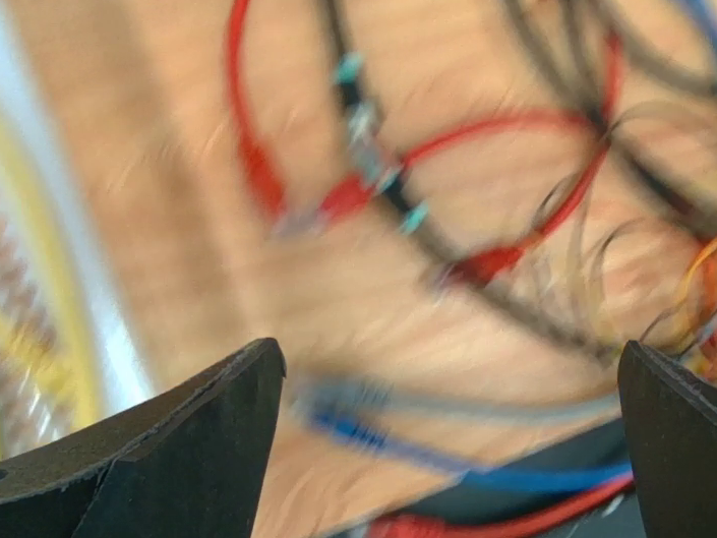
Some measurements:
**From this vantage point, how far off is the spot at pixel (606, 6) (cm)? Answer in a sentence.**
Looking through the camera, the spot at pixel (606, 6) is about 30.8 cm away.

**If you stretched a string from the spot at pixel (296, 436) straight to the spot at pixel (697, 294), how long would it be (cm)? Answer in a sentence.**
The 3D distance between the spot at pixel (296, 436) and the spot at pixel (697, 294) comes to 20.5 cm.

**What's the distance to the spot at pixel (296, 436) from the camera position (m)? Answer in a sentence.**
The spot at pixel (296, 436) sits 0.292 m from the camera.

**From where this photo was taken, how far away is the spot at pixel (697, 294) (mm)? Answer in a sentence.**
In camera coordinates, the spot at pixel (697, 294) has a depth of 310 mm.

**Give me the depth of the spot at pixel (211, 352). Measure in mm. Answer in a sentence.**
The camera sees the spot at pixel (211, 352) at a depth of 290 mm.

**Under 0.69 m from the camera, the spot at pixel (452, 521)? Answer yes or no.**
yes

